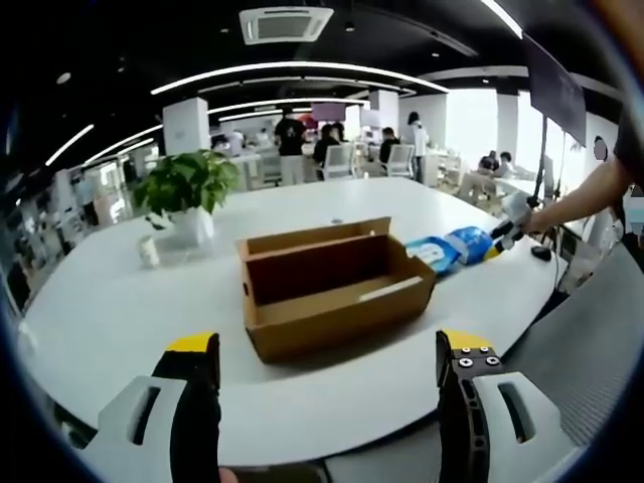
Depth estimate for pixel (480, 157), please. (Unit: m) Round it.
The camera is 3.92 meters from pixel (480, 157).
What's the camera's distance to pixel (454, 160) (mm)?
It's roughly 4073 millimeters from the lens.
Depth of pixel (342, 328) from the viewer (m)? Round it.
The depth is 0.28 meters.
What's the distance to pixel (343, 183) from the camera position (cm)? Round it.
I'd estimate 118 centimeters.
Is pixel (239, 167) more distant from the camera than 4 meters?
No
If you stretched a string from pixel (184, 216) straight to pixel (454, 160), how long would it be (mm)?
About 5156 millimeters, straight-line.
